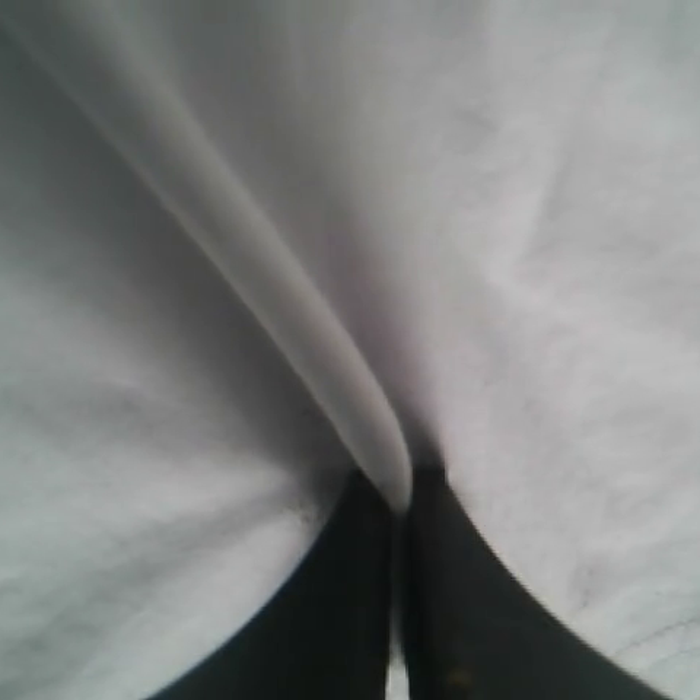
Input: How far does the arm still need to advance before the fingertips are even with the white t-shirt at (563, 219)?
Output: 0.6 cm
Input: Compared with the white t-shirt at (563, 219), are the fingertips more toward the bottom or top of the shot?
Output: bottom
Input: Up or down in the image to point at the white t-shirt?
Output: up
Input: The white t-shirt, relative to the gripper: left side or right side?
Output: right
